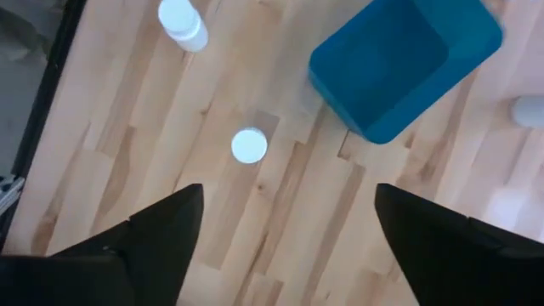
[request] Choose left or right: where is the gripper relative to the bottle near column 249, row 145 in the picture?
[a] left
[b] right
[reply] b
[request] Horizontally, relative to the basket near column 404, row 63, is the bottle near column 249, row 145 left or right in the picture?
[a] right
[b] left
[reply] b
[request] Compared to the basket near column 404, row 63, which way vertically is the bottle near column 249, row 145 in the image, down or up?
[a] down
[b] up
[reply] a
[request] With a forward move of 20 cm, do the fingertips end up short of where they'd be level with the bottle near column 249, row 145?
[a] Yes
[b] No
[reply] b
